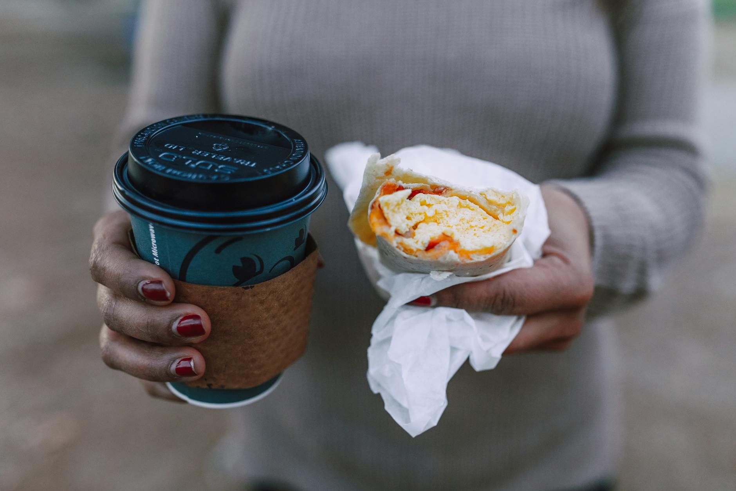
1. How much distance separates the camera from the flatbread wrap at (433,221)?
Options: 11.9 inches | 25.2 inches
11.9 inches
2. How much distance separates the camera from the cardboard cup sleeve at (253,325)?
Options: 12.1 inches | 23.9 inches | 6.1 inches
12.1 inches
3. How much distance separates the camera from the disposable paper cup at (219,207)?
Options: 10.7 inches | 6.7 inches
10.7 inches
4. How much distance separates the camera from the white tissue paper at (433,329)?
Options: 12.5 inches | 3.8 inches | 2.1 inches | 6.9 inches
12.5 inches
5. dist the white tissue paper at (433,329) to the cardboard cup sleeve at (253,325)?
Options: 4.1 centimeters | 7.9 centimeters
7.9 centimeters
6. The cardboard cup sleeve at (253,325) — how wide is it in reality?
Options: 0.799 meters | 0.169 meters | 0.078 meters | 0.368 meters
0.078 meters
